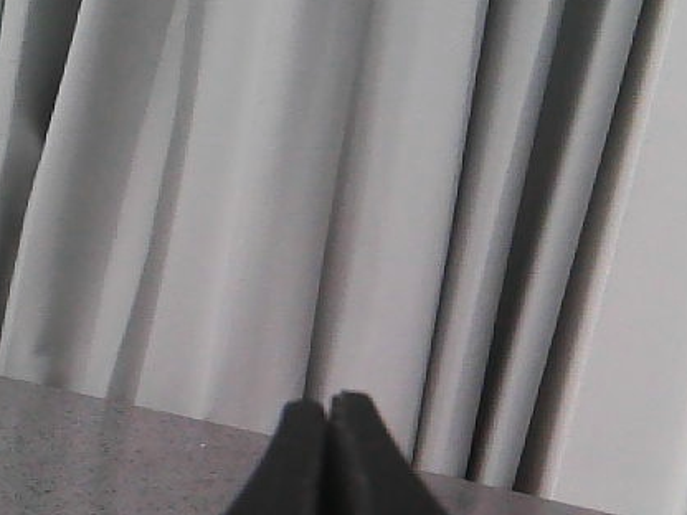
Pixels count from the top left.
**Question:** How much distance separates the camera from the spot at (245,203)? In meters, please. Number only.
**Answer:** 0.75

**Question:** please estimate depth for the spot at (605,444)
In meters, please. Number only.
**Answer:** 0.77

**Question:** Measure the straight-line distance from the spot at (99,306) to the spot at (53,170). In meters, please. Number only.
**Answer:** 0.14

